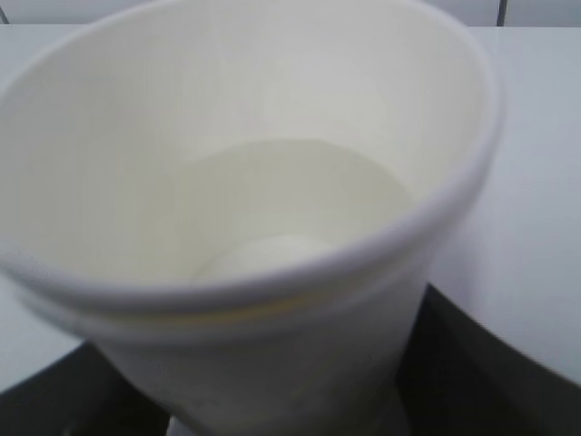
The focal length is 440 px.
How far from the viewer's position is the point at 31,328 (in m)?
0.15

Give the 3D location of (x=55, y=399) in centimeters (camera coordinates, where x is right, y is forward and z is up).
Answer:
(-3.5, 6.6, -2.9)

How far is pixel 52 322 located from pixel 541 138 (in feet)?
0.62

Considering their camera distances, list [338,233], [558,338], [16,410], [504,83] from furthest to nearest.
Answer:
[504,83] > [338,233] > [558,338] > [16,410]

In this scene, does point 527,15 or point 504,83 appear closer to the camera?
point 504,83

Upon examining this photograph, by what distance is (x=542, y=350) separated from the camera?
0.382 feet

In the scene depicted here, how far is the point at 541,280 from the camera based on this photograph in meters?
0.13

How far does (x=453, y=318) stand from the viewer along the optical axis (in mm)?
84

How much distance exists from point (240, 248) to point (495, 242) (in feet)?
0.27

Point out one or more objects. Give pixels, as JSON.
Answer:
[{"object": "cup", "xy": [254, 181]}]

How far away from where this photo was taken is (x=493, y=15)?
0.26 metres

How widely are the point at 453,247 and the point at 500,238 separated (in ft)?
0.05

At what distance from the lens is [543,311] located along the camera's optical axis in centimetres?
12.4

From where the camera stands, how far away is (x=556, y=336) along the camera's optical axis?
118mm

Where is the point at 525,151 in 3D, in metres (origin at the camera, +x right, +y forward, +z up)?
(0.088, 0.171, 0.019)

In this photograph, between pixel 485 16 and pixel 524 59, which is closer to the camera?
pixel 524 59

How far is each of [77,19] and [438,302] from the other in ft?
1.28

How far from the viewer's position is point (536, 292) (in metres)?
0.13
